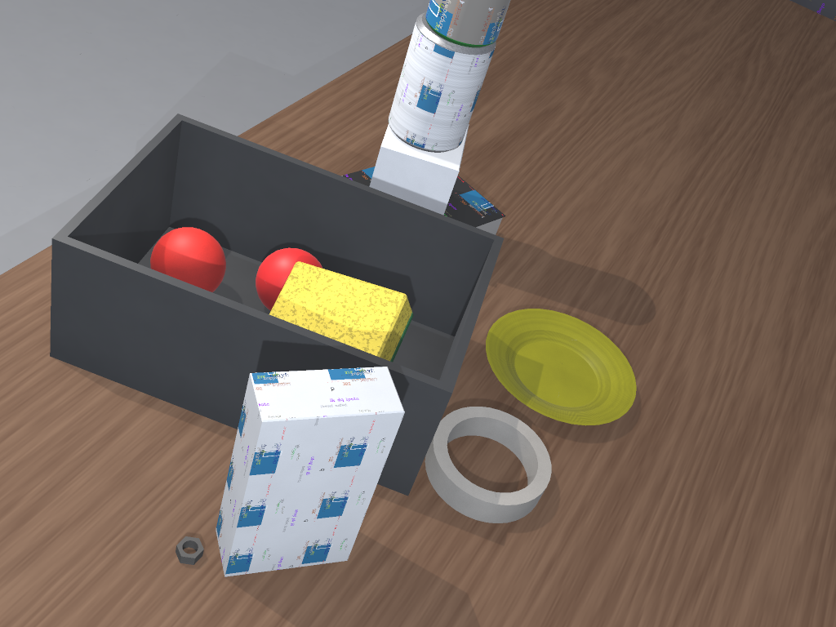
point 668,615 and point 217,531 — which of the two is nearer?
point 217,531

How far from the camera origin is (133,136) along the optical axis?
209.4 cm

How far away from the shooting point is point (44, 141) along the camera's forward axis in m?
1.999

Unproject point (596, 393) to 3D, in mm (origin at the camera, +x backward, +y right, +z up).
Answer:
(-877, 164, -73)

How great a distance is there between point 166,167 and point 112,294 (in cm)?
17.4

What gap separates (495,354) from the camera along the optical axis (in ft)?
2.834

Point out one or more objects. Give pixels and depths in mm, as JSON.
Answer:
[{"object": "nut", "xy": [188, 557], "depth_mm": 641}]

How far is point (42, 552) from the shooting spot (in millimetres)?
625

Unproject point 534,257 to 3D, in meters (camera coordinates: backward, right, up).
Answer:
(-1.015, 0.124, 0.059)

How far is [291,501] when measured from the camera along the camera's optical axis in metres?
0.607

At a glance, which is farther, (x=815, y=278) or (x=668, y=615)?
(x=815, y=278)

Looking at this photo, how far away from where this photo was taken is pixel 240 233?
2.867 ft

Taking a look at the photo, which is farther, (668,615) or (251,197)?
(251,197)

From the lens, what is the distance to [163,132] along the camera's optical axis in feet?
2.606

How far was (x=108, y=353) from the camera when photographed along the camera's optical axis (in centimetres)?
72.5

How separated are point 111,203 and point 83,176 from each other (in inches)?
51.73

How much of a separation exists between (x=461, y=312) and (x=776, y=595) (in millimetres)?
351

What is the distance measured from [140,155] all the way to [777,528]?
2.026ft
